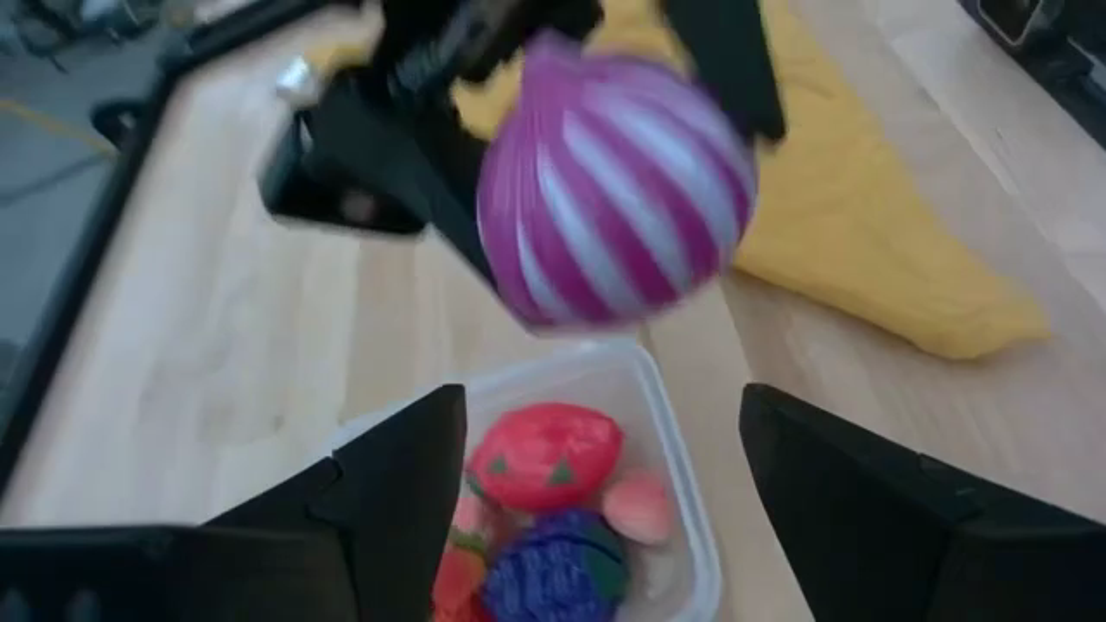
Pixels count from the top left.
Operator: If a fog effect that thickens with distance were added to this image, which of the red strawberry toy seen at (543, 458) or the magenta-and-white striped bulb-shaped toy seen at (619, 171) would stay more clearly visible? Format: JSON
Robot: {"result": "the magenta-and-white striped bulb-shaped toy"}
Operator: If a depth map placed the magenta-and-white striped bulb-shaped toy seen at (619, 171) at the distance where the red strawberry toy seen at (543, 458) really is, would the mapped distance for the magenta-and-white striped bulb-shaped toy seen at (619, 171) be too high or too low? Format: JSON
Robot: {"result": "too high"}
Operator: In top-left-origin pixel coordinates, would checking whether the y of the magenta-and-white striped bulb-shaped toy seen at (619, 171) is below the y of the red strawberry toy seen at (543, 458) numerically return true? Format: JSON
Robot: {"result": "yes"}
